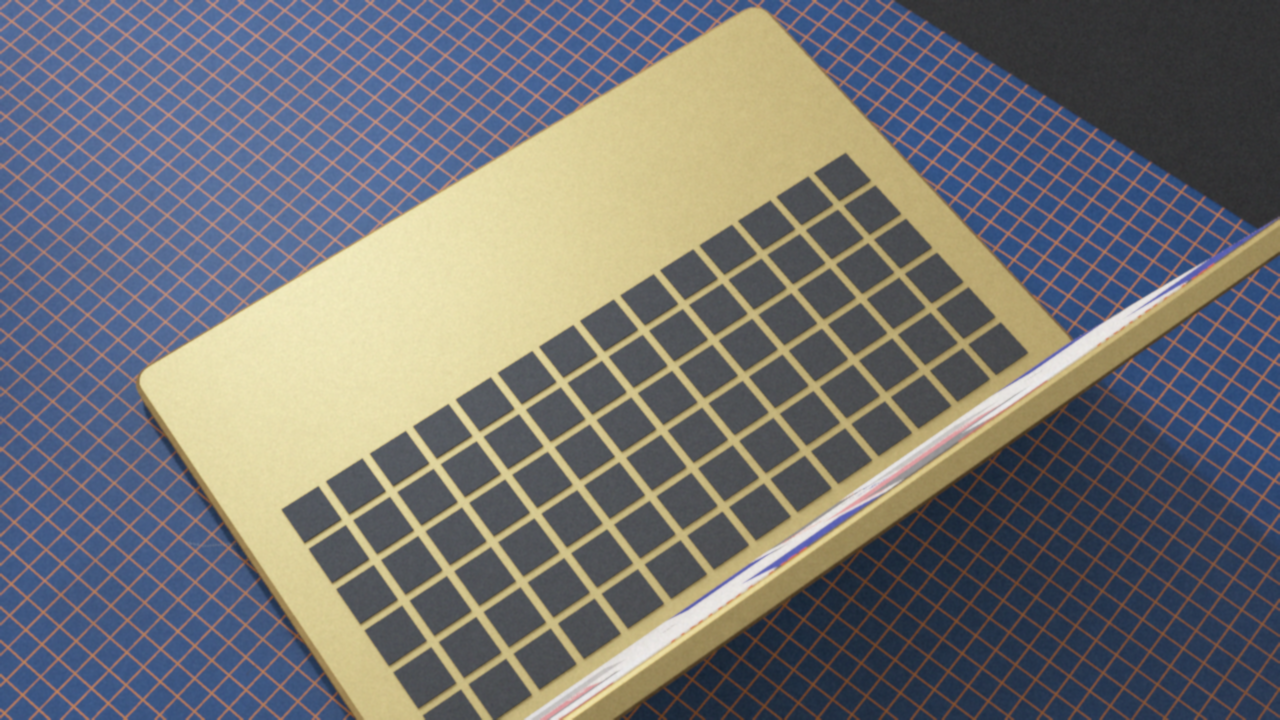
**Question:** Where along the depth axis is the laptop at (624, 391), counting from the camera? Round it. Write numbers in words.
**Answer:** seventy-two centimetres

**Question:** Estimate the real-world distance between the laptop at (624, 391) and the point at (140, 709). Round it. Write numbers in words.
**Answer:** twenty-one centimetres

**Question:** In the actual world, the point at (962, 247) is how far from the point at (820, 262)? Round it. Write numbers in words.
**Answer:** six centimetres

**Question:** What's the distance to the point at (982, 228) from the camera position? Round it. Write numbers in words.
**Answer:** seventy-seven centimetres

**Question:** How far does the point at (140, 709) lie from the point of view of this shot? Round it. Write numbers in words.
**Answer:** sixty-eight centimetres

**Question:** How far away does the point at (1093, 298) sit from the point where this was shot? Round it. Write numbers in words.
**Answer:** seventy-five centimetres

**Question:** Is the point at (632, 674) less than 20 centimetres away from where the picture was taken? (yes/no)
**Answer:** no

